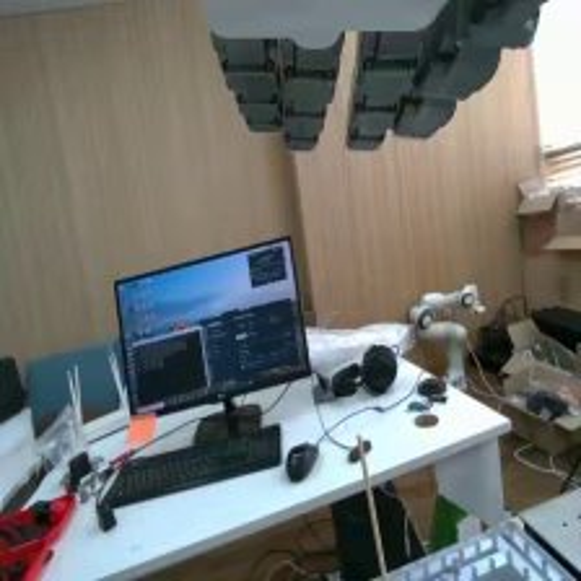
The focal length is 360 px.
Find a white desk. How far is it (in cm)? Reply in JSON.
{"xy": [395, 434], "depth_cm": 87.3}
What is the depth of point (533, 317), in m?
2.444
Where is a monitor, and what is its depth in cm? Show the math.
Position in the image: (216, 325)
Opposite edges: (123, 350), (300, 306)
Size in the image = √((300 − 123)² + (350 − 306)²) = 182 px
Real size ≈ 54.1 cm
Distance = focal length × real size ÷ size in the image = 360 × 54.1 ÷ 182 = 107.0 cm
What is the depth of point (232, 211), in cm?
278.8
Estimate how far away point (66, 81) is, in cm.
249.6
